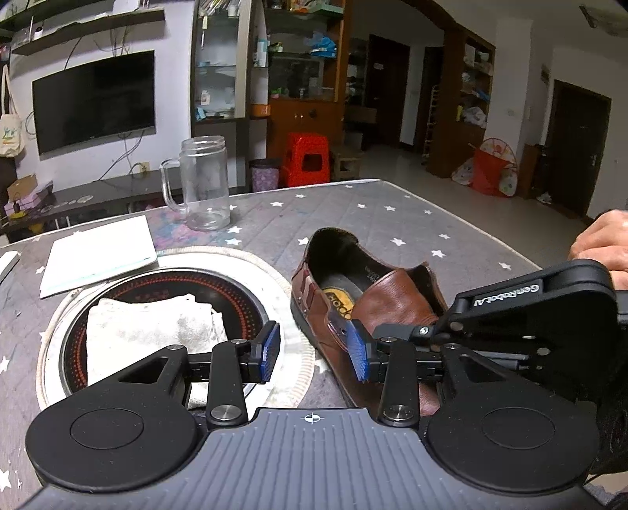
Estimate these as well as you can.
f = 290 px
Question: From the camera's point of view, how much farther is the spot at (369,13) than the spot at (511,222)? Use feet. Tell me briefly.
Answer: 2.5 ft farther.

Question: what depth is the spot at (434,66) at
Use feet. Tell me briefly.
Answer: Roughly 12.8 ft.

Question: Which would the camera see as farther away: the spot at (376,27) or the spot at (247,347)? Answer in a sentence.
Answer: The spot at (376,27) is the farther one.

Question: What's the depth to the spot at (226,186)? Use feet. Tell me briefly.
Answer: 1.5 ft, roughly.

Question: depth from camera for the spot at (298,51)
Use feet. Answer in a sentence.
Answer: I'd estimate 7.1 ft.

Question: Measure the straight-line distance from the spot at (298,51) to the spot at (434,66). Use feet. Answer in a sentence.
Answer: The distance is about 10.3 ft.

